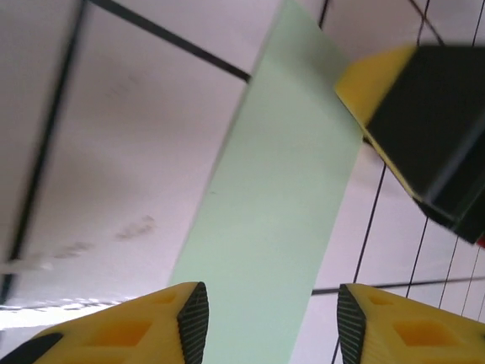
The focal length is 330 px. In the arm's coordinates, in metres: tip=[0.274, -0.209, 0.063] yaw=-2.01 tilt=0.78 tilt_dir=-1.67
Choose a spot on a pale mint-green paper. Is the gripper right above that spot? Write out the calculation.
Pale mint-green paper: at (258, 238)
Going straight down, the gripper lands at: (175, 238)
Gap right in the picture ≈ 0.043 m
Gap up in the picture ≈ -0.012 m
Picture right, in the arm's axes = (cos(yaw), sin(yaw)) = (cos(-2.01), sin(-2.01)) = (-0.425, -0.905)
Picture up, in the arm's axes = (-sin(yaw), cos(yaw)) = (0.905, -0.425)
Move = gap right · picture right + gap up · picture up = 0.043 · (-0.425, -0.905) + (-0.012) · (0.905, -0.425) = (-0.029, -0.034) m
Goal = tip + move = (0.274, -0.209) + (-0.029, -0.034) = (0.245, -0.243) m
Distance to move = √((-0.029)² + (-0.034)²) = 0.045 m
Lined up (within 0.02 m)? 0.045 ≥ 0.02, so no
